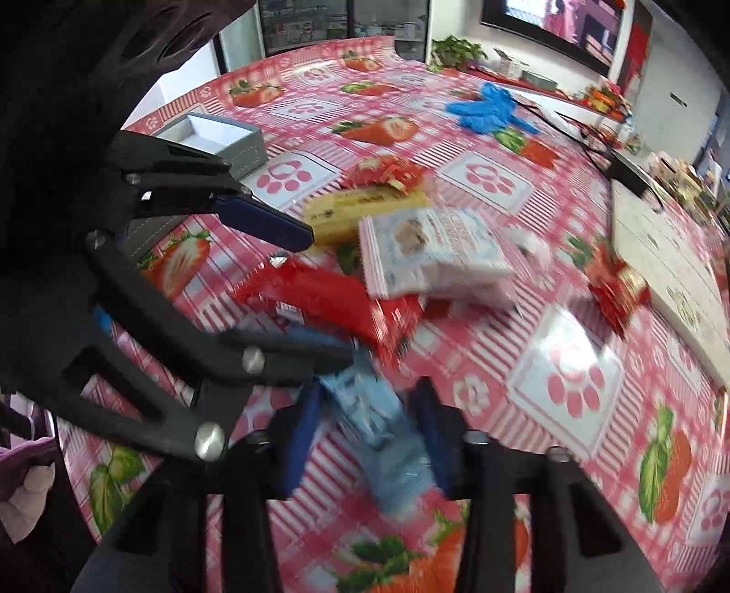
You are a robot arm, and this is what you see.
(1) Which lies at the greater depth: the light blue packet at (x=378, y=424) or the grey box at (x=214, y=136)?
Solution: grey box
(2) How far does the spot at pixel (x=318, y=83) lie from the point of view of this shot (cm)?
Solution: 35
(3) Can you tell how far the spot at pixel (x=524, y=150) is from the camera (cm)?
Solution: 23
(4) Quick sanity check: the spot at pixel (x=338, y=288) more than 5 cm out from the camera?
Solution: Yes.
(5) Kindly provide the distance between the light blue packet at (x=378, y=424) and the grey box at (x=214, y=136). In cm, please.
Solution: 33
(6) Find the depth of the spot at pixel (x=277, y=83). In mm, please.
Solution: 326
